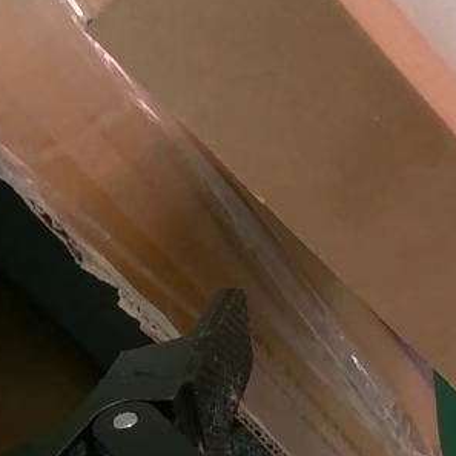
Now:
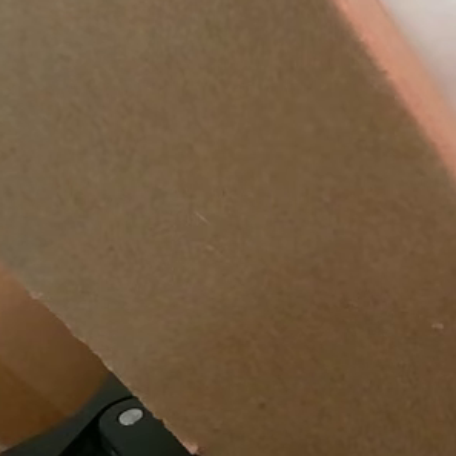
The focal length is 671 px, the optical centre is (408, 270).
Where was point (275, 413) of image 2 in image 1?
[296, 178]
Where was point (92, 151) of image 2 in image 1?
[211, 30]
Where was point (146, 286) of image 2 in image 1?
[233, 103]
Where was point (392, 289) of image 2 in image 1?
[354, 104]
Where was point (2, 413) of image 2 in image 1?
[122, 234]
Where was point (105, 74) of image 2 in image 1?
out of view
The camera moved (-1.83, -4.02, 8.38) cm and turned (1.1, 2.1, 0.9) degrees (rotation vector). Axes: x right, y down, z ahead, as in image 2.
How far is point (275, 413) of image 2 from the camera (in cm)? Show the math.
Match in image 1: (296, 178)
Lens distortion: small
Corrected for the turn = (296, 178) rotated by (-1.1, -2.1, -0.9) degrees = (270, 192)
Parallax in y = 192 - 413 = -221 px
Pixels from centre = 192 - 270 = -78 px
Depth = (focal length × move down - pixels from centre × move ahead) / parallax = (671 × (-4.02) - (-78) × 8.38) / (-221) = (-2697.42 - (-653.64)) / (-221) = -2043.78 / (-221) = 9.2 cm
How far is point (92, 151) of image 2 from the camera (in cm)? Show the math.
Match in image 1: (211, 30)
Lens distortion: small
Corrected for the turn = (211, 30) rotated by (-1.1, -2.1, -0.9) degrees = (182, 45)
Parallax in y = 45 - 151 = -106 px
Pixels from centre = 45 - 270 = -225 px
Depth = (focal length × move down - pixels from centre × move ahead) / parallax = (671 × (-4.02) - (-225) × 8.38) / (-106) = (-2697.42 - (-1885.5)) / (-106) = -811.92 / (-106) = 7.7 cm
